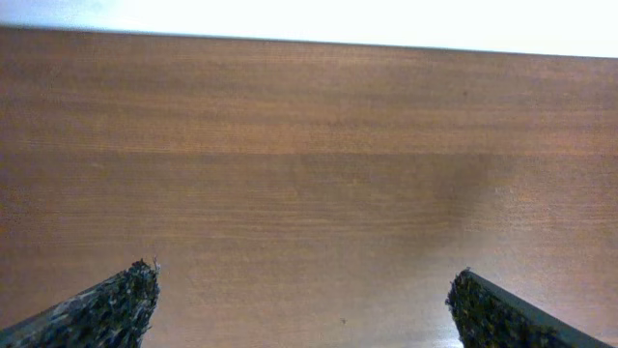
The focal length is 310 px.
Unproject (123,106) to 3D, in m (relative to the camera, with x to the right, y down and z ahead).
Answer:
(-0.225, -0.082, 0.376)

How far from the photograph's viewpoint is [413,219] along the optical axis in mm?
398

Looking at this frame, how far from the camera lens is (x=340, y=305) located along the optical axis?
14.67 inches

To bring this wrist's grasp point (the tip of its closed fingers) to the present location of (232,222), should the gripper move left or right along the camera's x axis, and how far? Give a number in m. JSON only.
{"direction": "left", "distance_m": 0.091}

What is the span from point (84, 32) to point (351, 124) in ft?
1.15

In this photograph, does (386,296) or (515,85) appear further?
(515,85)

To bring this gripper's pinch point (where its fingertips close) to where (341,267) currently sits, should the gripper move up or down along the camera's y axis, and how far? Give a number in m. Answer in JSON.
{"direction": "down", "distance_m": 0.078}

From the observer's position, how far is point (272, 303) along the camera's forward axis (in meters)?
0.36

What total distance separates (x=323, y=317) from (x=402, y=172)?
203 mm

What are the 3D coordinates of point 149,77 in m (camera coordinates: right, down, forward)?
(-0.198, -0.119, 0.384)

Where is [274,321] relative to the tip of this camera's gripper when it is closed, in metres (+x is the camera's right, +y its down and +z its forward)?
(-0.039, 0.136, 0.266)

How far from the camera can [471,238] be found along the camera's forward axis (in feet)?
1.33

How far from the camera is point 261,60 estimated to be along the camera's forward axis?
1.326 feet

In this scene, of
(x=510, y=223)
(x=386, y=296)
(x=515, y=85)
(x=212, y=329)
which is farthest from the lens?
(x=515, y=85)

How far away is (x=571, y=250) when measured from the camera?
1.375ft

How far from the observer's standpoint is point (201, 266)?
0.36 meters

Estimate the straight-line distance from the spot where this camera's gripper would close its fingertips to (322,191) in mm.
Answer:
295

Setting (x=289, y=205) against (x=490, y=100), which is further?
(x=490, y=100)

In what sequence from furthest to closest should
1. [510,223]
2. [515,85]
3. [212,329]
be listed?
[515,85] > [510,223] > [212,329]

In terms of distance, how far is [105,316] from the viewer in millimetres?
71

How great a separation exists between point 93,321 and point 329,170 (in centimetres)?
33.7

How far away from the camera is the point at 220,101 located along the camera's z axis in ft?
1.28

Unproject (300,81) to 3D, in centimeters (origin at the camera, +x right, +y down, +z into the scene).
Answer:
(-1.2, -12.0, 40.6)

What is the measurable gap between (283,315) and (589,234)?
42.7 centimetres

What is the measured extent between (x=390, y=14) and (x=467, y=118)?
174mm

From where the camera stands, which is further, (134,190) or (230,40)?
(230,40)

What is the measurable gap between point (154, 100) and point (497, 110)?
45.6 centimetres
